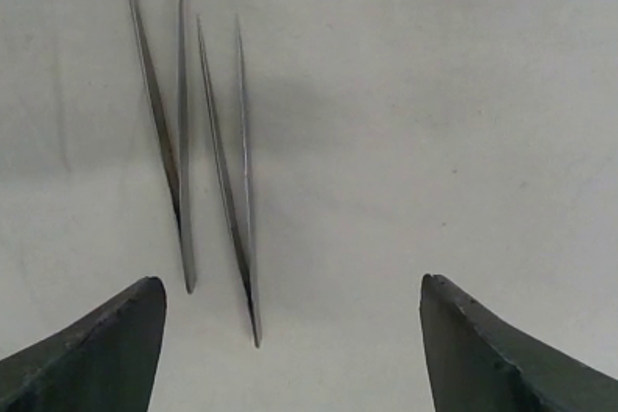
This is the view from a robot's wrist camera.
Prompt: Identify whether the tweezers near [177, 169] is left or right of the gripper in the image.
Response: left

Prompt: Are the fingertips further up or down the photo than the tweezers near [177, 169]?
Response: down

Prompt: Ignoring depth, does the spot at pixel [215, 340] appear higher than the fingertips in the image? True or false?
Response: false

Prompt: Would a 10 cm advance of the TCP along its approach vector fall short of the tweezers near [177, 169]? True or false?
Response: false

